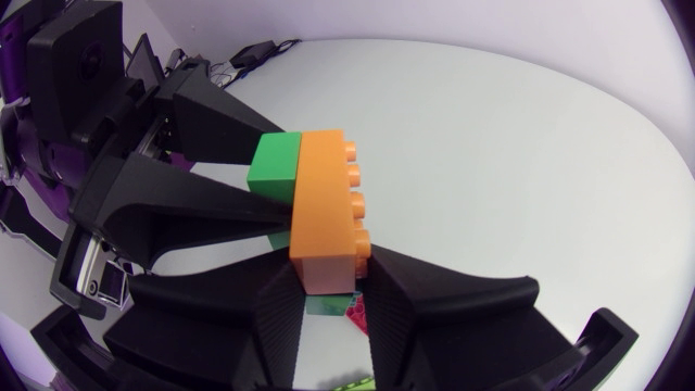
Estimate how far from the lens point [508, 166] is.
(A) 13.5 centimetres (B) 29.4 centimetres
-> (B)
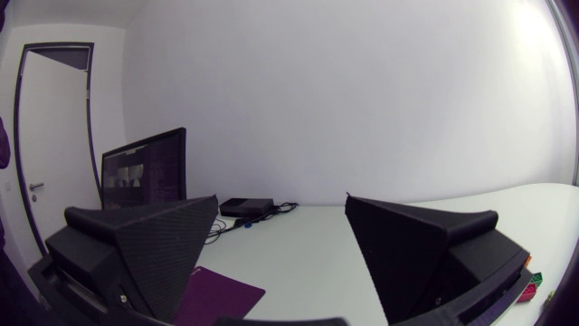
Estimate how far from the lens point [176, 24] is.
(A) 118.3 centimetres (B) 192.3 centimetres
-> (A)
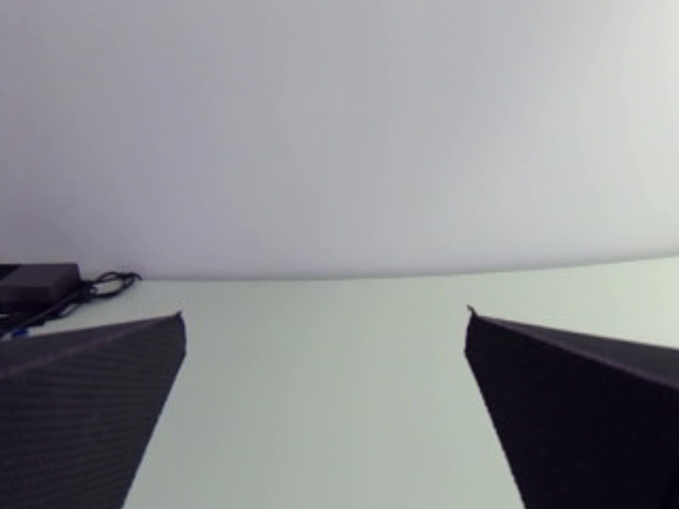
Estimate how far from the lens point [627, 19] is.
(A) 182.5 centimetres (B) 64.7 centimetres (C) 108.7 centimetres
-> (B)
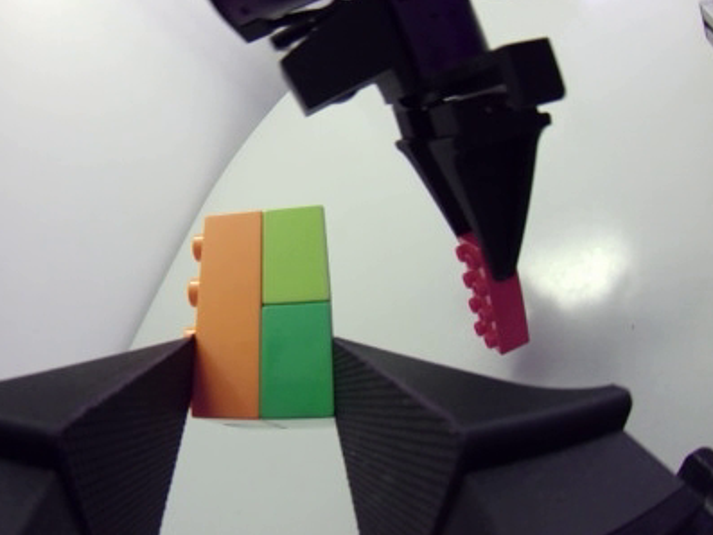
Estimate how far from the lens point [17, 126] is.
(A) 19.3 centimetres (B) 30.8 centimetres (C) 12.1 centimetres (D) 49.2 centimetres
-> (D)
